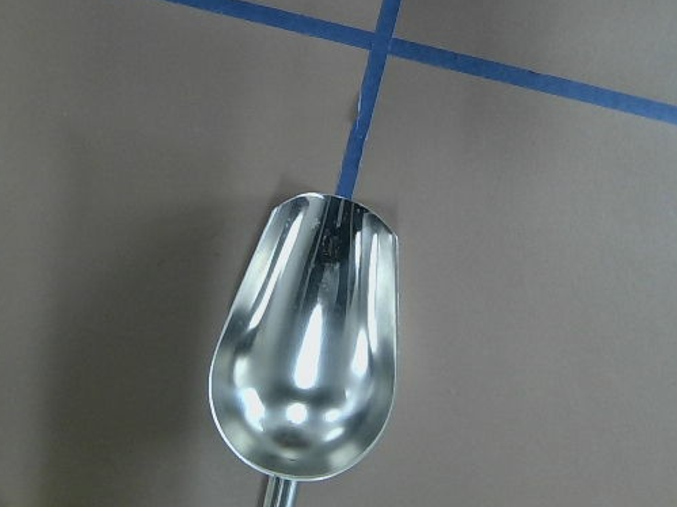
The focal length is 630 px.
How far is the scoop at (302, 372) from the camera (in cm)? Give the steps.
Real size ≈ 15.1 cm
Edge pixels: (300, 481), (306, 193)
Size in the image = √((306 - 300)² + (481 - 193)²) = 288 px
Depth = focal length × real size / size in the image = 630 × 15.1 / 288 = 33.0 cm
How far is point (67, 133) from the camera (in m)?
0.352
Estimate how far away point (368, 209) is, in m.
0.348
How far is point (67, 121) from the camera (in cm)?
35.2
